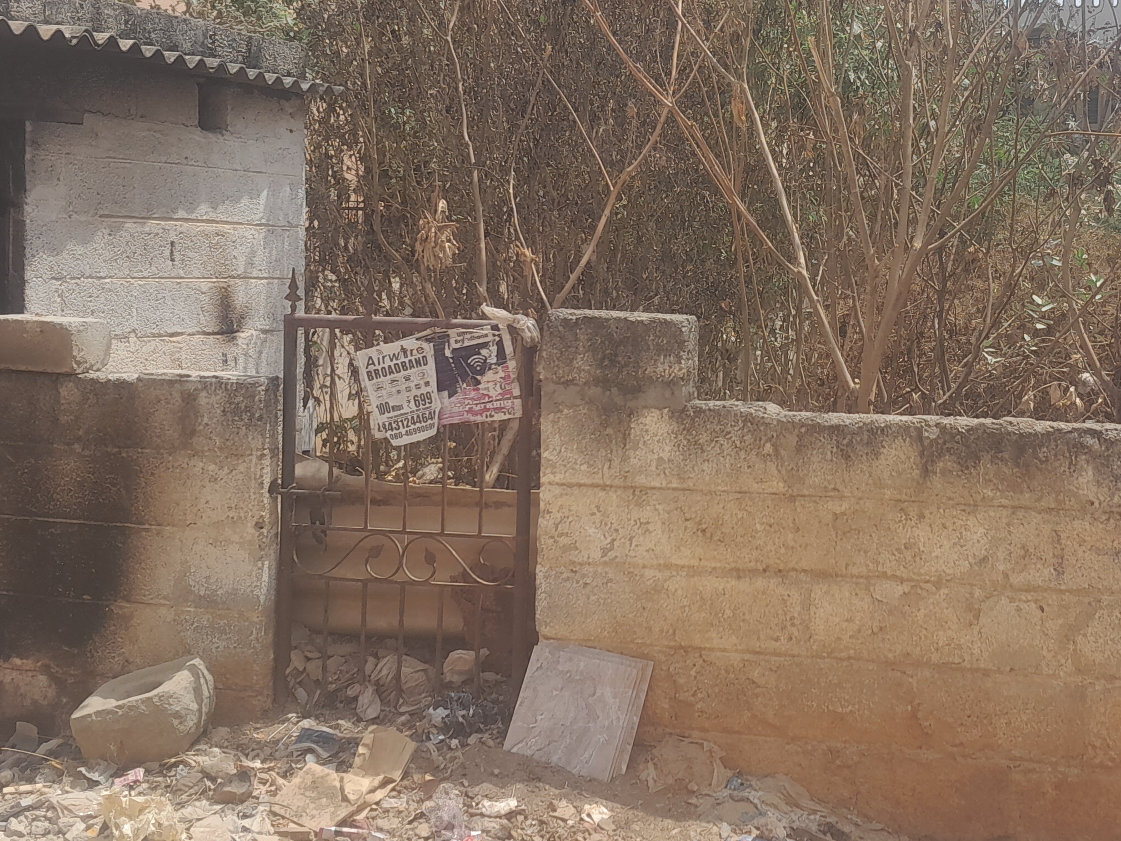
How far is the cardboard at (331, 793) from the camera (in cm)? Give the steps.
Edges: (272, 811), (392, 779)
Real span ≈ 31.8 cm
Apparent span = √((392 - 272)² + (811 - 779)²) = 124 px
Focal length ≈ 1770 px
Depth = focal length · real span / apparent span = 1770 · 31.8 / 124 = 453.9 cm
